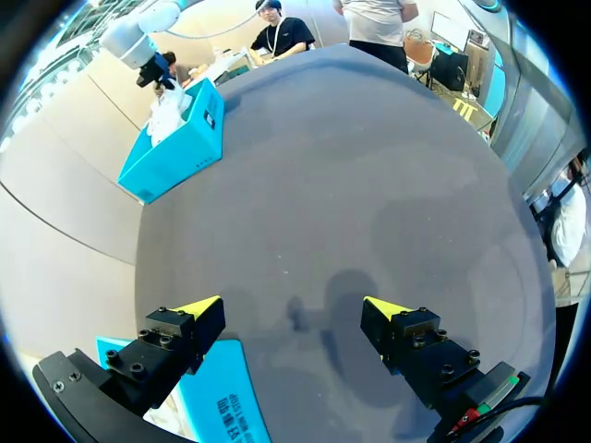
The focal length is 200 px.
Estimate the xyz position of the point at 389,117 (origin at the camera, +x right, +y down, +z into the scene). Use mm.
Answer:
(219, -249, 360)

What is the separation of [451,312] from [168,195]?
67.9cm

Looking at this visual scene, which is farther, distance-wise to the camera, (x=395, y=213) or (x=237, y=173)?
(x=237, y=173)

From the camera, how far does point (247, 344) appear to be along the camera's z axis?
0.843 ft

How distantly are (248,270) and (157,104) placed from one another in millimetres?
536

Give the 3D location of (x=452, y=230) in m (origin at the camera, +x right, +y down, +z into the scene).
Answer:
(0.251, 0.007, 0.235)

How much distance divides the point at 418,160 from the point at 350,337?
32.6 centimetres

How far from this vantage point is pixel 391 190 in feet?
0.962

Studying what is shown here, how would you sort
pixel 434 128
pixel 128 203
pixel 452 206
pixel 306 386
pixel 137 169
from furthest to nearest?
pixel 128 203 → pixel 137 169 → pixel 434 128 → pixel 452 206 → pixel 306 386

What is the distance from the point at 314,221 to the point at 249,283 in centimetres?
14.5

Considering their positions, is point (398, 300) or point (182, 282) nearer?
point (398, 300)

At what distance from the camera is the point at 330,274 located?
27.0 centimetres

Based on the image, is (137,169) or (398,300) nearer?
(398,300)

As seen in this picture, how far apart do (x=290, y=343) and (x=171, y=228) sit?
1.229 ft

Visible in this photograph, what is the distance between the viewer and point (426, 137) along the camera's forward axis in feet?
1.028

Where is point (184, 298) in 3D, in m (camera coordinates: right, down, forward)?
(-0.215, 0.143, 0.322)

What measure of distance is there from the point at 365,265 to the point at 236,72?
217.3 cm

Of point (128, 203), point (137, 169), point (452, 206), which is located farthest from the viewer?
point (128, 203)

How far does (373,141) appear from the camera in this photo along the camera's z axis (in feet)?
1.125

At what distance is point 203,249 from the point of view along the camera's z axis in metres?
0.353

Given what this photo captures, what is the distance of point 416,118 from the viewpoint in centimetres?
33.9

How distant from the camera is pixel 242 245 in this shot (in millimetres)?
331

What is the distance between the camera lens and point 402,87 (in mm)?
399
